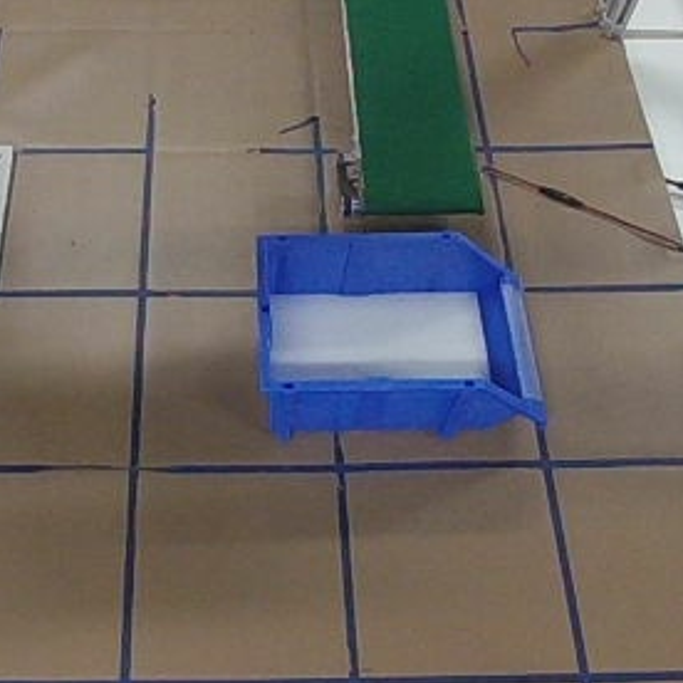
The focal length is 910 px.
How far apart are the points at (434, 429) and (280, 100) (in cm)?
55.8
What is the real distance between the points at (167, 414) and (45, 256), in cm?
29.0
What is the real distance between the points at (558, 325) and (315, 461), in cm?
36.3
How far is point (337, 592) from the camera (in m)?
0.990
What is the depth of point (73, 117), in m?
1.335
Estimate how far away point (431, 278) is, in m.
1.120
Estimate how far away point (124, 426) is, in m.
1.086
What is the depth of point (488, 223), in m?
1.227
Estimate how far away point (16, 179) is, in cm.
126.5
